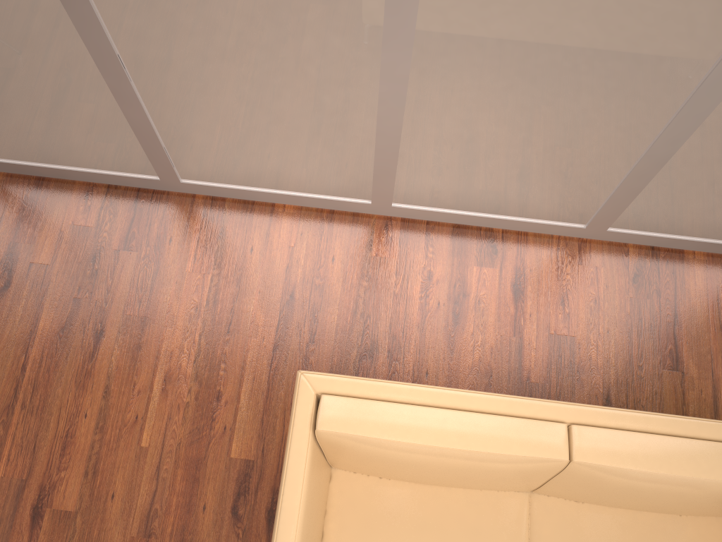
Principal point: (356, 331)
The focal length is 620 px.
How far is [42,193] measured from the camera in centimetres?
310

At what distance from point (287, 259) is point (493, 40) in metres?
1.44

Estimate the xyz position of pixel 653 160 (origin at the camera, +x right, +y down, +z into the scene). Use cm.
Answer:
(113, -65, 238)

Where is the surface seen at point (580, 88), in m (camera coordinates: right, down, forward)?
(0.74, -0.80, 2.06)

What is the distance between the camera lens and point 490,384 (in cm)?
284

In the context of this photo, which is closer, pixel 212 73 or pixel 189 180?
pixel 212 73

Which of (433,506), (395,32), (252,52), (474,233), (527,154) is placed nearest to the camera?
(395,32)

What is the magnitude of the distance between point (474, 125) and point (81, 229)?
76.6 inches

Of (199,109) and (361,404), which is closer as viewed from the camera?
(361,404)

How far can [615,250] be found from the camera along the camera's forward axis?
3.04 m

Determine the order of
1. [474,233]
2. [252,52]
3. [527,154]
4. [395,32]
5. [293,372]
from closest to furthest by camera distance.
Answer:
1. [395,32]
2. [252,52]
3. [527,154]
4. [293,372]
5. [474,233]

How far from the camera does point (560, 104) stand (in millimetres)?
2145

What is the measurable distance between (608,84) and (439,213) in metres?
1.06

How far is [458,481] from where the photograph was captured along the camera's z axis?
2.15 metres

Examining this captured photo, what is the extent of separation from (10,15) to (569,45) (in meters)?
1.81

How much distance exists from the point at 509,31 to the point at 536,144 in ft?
1.94

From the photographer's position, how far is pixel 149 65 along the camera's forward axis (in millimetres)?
2214

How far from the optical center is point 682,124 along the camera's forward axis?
216 centimetres

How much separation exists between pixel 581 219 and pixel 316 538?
1854mm

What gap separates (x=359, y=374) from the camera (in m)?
2.85

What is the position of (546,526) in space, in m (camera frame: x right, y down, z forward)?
(0.70, 0.72, 2.28)

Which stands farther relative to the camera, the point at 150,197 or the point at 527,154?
the point at 150,197

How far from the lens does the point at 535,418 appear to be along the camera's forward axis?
2002 mm
